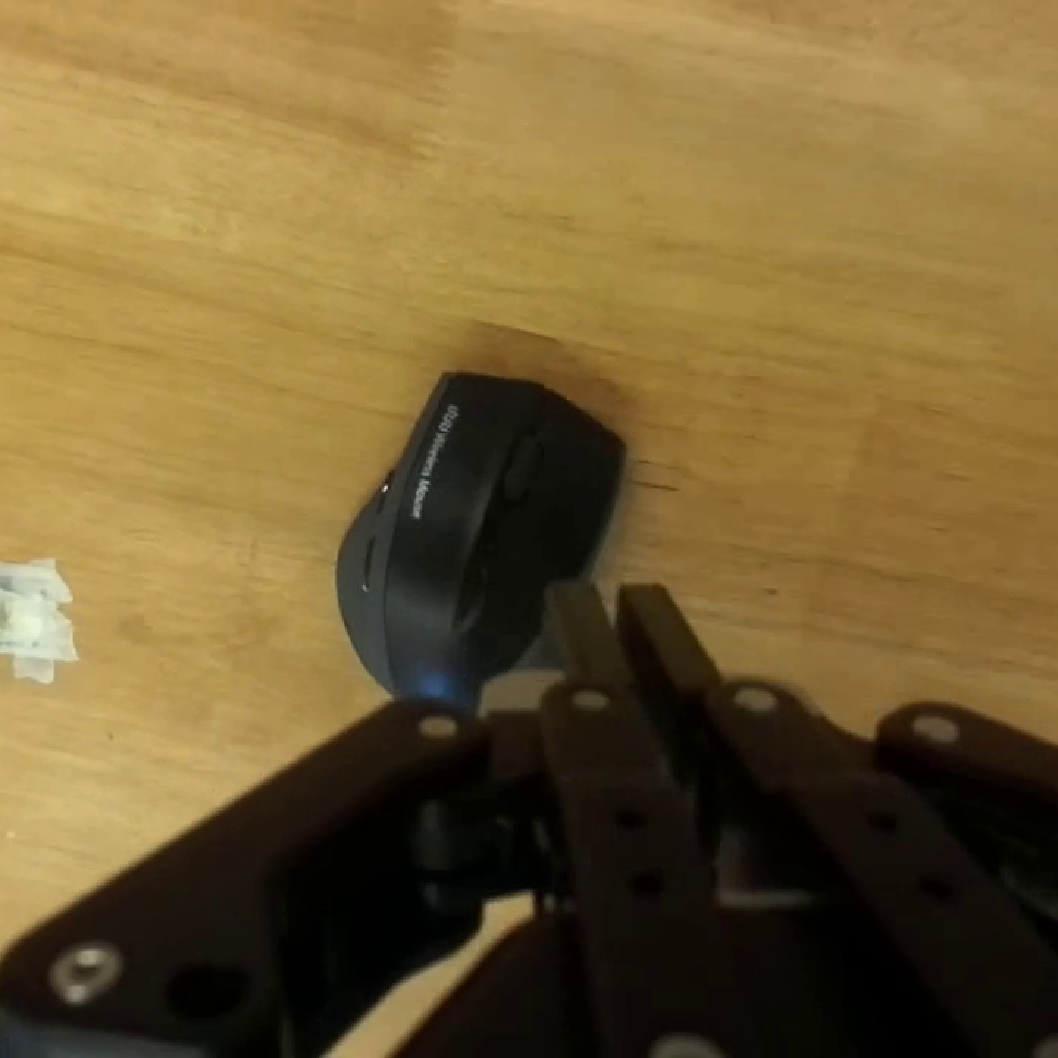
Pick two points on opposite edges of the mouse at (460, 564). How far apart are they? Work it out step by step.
Real size ≈ 9.1 cm
Opposite edges: (384, 688), (563, 398)
Size in pixels = √((563 - 384)² + (688 - 398)²) = 341 px
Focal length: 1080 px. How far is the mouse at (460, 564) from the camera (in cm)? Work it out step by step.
Depth = focal length × real size / size in pixels = 1080 × 9.1 / 341 = 28.8 cm
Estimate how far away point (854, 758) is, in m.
0.118
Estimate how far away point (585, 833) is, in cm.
9.5
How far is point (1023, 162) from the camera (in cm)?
25.6
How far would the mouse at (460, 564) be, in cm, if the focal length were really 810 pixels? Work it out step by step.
Depth = focal length × real size / size in pixels = 810 × 9.1 / 341 = 21.6 cm
